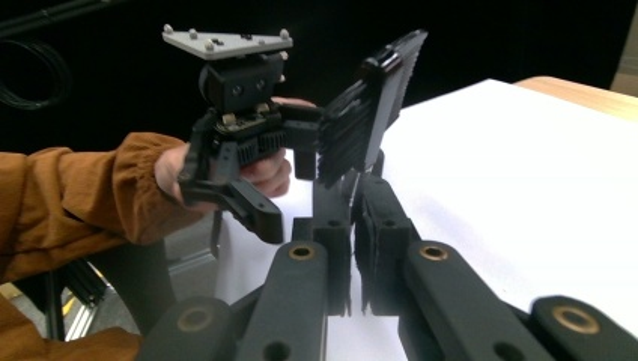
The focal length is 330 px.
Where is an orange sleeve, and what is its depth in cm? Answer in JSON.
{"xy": [85, 202], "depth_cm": 32.8}
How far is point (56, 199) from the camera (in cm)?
33.9
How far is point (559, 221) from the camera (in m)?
0.281
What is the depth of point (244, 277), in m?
0.322
